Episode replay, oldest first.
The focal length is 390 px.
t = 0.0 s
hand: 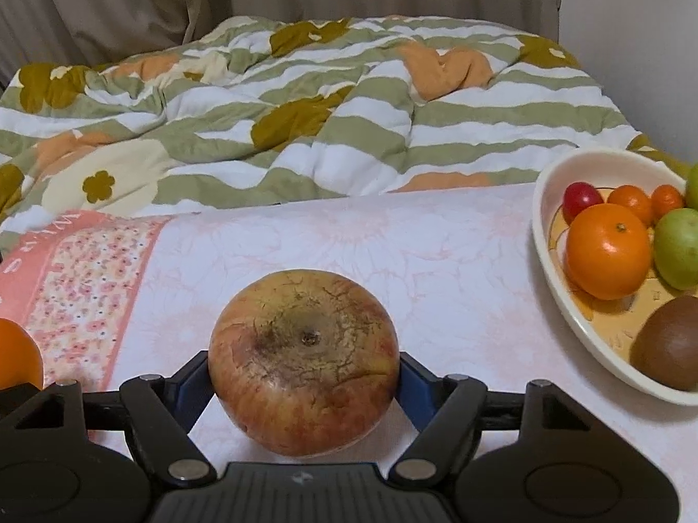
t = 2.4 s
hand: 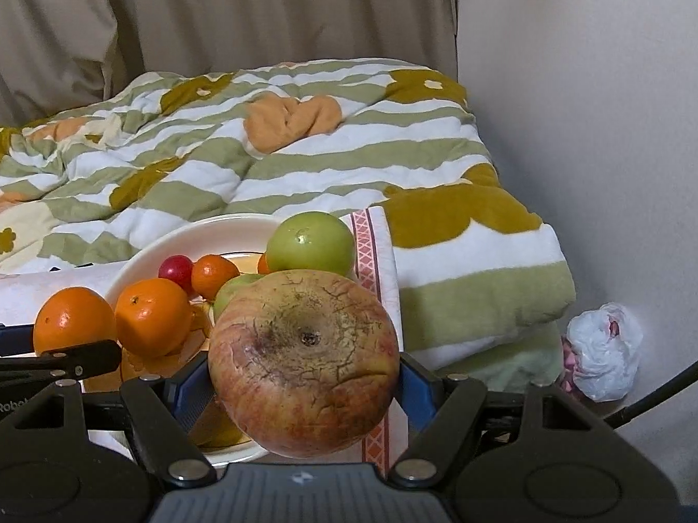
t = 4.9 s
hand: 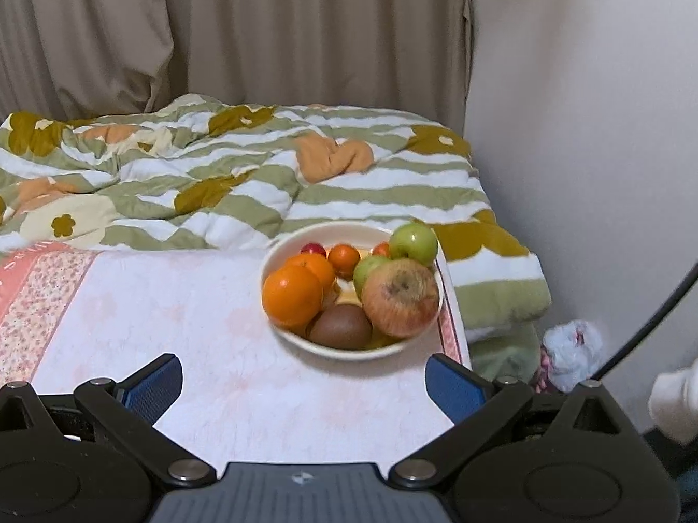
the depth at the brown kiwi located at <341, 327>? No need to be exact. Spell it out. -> Three hundred fifty-five millimetres
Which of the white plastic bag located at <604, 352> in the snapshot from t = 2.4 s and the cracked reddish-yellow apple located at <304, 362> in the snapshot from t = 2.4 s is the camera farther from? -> The white plastic bag
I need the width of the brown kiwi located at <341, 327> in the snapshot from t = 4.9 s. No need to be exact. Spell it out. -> Fifty-six millimetres
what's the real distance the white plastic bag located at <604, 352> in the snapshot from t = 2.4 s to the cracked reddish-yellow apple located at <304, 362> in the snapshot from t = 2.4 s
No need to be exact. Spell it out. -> Five hundred ninety-one millimetres
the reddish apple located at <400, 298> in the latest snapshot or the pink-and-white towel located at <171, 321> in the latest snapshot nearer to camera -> The reddish apple
